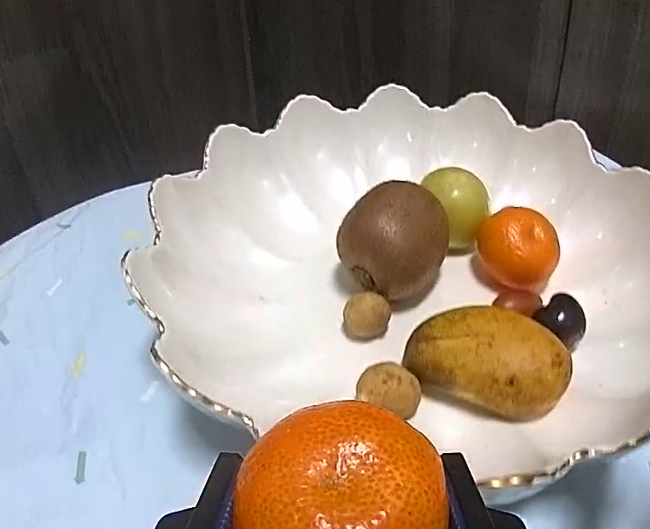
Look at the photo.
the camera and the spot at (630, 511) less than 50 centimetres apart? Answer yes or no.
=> Yes.
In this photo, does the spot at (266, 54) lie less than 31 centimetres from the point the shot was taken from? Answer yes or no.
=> No.
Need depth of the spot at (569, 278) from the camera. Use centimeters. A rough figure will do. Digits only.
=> 30
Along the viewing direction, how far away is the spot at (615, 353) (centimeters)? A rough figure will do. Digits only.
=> 24
